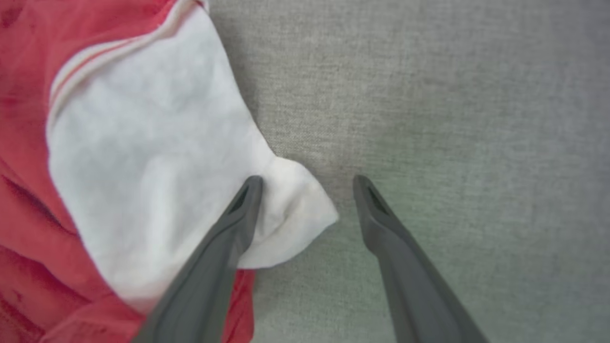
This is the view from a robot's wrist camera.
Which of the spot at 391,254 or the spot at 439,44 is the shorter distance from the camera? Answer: the spot at 391,254
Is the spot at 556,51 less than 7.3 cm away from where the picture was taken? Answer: no
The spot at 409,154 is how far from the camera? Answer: 10.7 cm
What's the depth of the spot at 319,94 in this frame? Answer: 10.8 cm
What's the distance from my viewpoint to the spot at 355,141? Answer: 10.9 cm
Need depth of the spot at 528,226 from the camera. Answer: 10.1 cm
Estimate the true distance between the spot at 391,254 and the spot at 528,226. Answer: 7.9 cm
